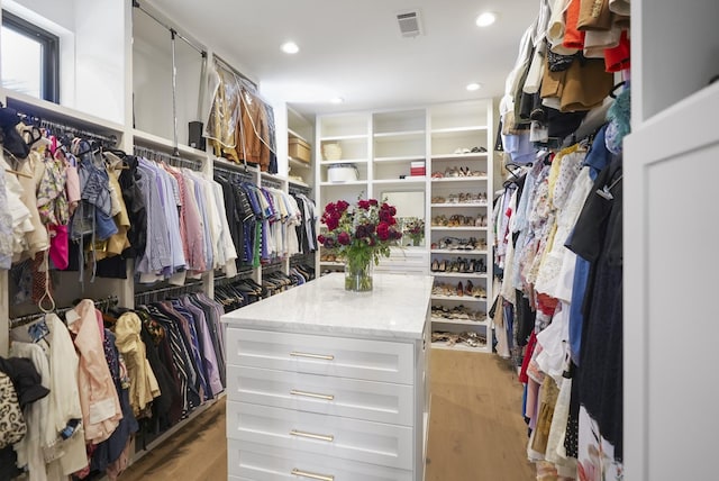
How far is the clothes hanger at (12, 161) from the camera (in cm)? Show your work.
Opposite edges: (0, 145), (32, 178)
Real size ≈ 18.2 cm
Size in the image = sqrt((32 - 0)^2 + (178 - 145)^2) = 46 px
Focal length ≈ 340 px
Depth = focal length * real size / size in the image = 340 * 18.2 / 46 = 134.5 cm
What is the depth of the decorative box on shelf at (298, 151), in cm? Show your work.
Opposite edges: (289, 135), (310, 163)
Real size ≈ 40.6 cm
Size in the image = sqrt((310 - 289)^2 + (163 - 135)^2) = 35 px
Depth = focal length * real size / size in the image = 340 * 40.6 / 35 = 394.4 cm
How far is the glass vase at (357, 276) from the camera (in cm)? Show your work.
Opposite edges: (357, 261), (357, 292)
Real size ≈ 16.9 cm
Size in the image = 292 - 261 = 31 px
Depth = focal length * real size / size in the image = 340 * 16.9 / 31 = 185.4 cm
